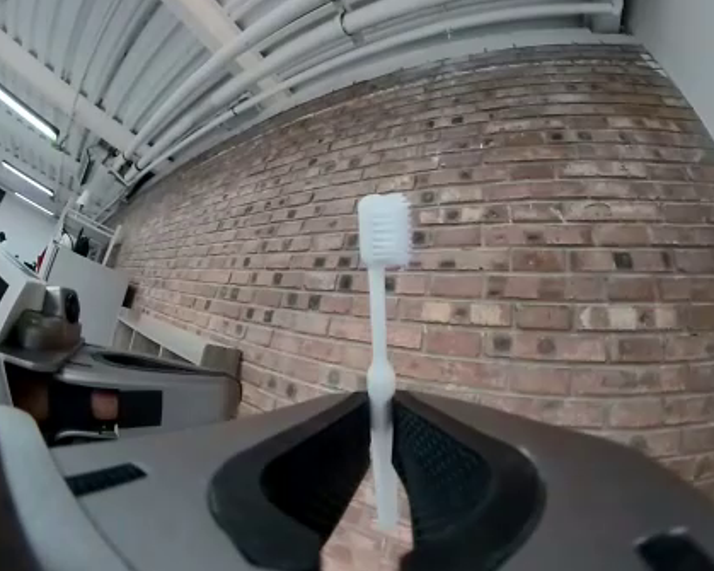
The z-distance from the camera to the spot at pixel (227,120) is 53.1 inches.
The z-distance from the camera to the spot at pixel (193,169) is 62.8 inches.
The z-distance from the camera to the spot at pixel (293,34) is 36.8 inches.
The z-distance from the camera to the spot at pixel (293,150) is 39.2 inches.
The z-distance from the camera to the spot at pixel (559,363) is 14.8 inches.
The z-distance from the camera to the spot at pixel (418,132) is 27.9 inches.
